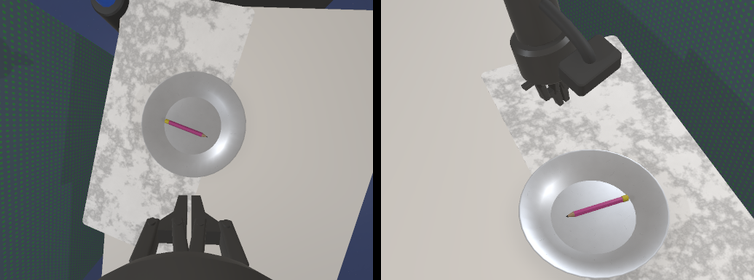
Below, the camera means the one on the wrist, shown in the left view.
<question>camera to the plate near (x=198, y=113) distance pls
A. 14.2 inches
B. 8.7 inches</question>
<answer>A. 14.2 inches</answer>
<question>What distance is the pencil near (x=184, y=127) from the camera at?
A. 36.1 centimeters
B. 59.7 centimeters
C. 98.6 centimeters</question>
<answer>A. 36.1 centimeters</answer>
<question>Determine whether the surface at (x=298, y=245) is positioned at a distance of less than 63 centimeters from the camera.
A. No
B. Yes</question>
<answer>B. Yes</answer>
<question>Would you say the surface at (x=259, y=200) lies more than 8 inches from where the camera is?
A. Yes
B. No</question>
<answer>A. Yes</answer>
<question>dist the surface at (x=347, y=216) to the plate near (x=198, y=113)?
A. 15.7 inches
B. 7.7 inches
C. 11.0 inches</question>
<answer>A. 15.7 inches</answer>
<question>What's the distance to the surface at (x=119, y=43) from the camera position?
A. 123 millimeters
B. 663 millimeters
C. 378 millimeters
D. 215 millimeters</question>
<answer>C. 378 millimeters</answer>
